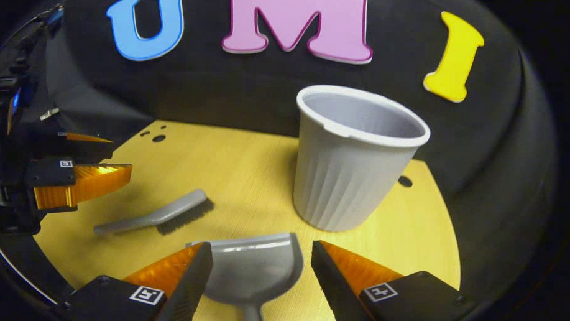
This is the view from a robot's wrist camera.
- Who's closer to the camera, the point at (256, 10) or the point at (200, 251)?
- That would be the point at (200, 251).
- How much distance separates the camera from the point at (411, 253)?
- 0.317m or so.
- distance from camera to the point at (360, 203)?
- I'd say 0.280m.
